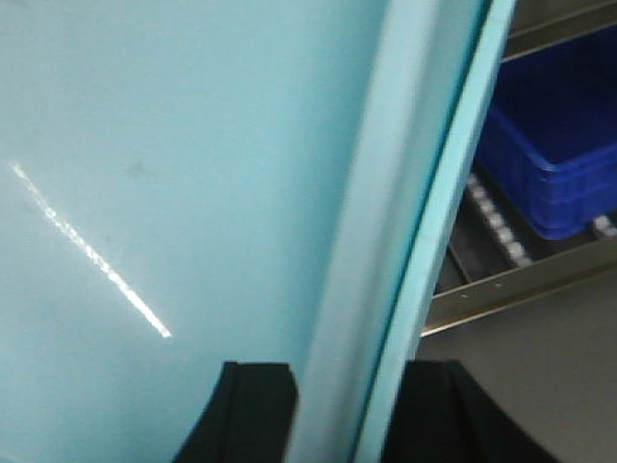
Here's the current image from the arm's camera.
> Report the depth value at pixel (366, 76). Use cm. Digits only.
16.8
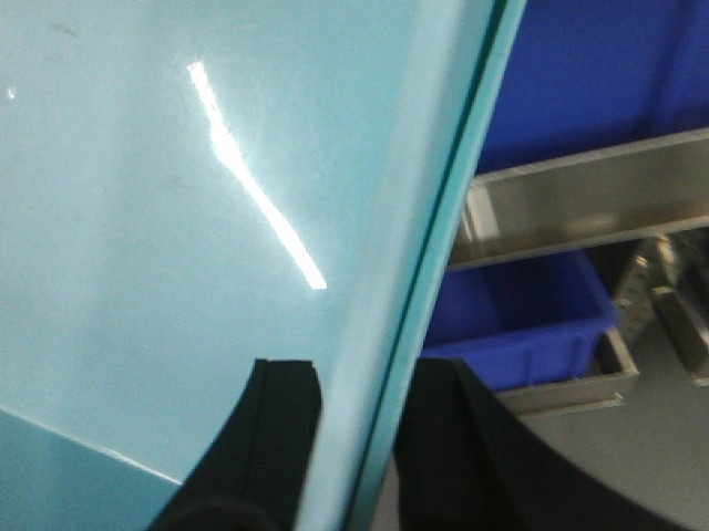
> Report the depth value at pixel (413, 481). Use cm. Digits only.
7.8
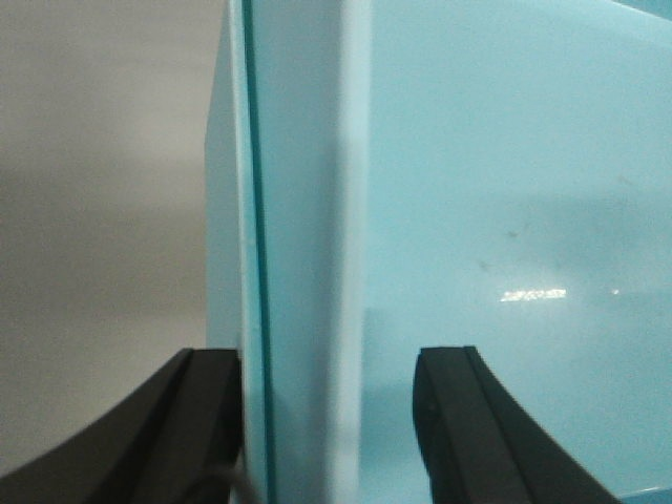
> Report the depth value at pixel (328, 57). Use cm. Digits only.
7.8
